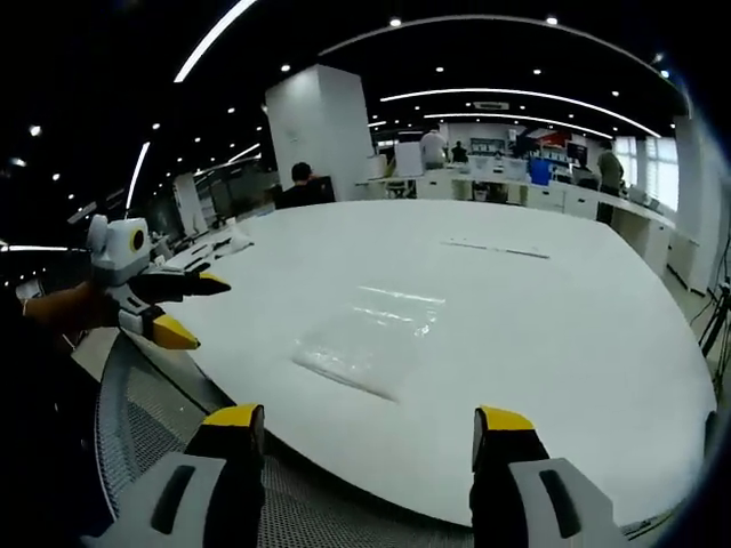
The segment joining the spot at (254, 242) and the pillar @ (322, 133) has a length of 201.1 cm.
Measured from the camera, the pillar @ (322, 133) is 222.3 cm away.
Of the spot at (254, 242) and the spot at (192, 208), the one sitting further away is the spot at (192, 208).
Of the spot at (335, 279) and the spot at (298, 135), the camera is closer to the spot at (335, 279).
